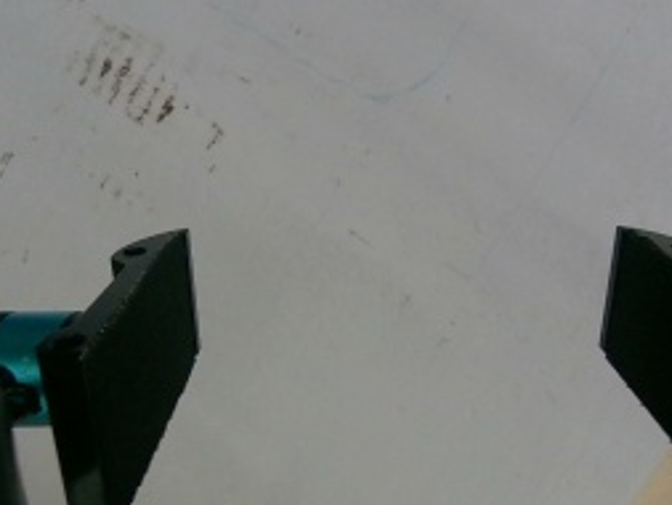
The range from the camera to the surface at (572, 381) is 0.29 metres.
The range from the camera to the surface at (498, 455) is 0.29 metres.
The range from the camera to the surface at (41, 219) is 0.33 metres.
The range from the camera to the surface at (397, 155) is 0.30 metres.
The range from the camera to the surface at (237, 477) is 0.32 metres.
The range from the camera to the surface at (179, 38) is 0.32 metres.
